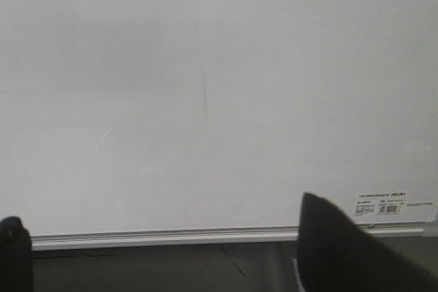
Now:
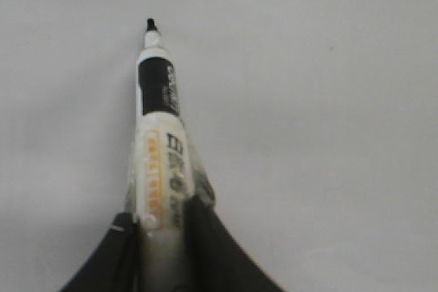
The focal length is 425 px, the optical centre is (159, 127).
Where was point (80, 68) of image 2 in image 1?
out of view
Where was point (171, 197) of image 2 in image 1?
out of view
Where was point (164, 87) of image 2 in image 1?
out of view
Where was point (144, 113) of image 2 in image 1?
out of view
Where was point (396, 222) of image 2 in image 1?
[278, 4]
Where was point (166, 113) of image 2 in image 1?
out of view
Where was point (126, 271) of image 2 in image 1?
on the gripper
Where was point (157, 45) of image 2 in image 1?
out of view
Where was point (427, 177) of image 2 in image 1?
out of view
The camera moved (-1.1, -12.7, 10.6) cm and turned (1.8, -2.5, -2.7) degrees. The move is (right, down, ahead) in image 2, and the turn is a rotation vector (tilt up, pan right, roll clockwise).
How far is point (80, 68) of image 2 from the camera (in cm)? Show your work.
Match in image 1: out of view, so can't triangulate
Depth by eye ≈ 19.0 cm
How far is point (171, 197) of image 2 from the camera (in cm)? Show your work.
Match in image 1: out of view, so can't triangulate
Depth by eye ≈ 11.4 cm
